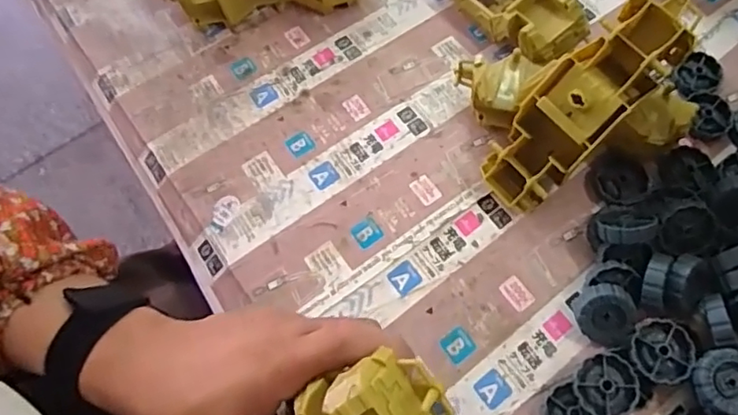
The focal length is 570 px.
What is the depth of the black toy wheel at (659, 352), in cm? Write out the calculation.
Edge pixels: (663, 318), (663, 385)
True span ~ 4.4 cm
Span in the image = 385 - 318 = 67 px
Distance = focal length * true span / span in the image = 570 * 4.4 / 67 = 37.4 cm
